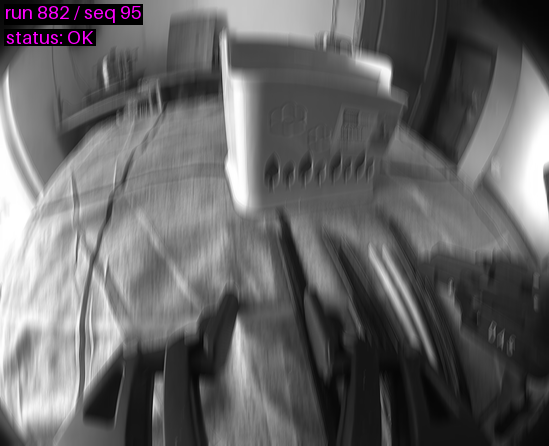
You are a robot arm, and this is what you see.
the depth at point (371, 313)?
12 centimetres
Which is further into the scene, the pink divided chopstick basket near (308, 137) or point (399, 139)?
Point (399, 139)
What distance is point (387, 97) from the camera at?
12 centimetres
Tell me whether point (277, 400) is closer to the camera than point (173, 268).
Yes
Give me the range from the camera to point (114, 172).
20 centimetres
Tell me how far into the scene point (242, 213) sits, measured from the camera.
17 centimetres
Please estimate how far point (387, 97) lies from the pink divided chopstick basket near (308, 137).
8 centimetres
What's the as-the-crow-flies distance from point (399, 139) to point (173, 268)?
44 centimetres
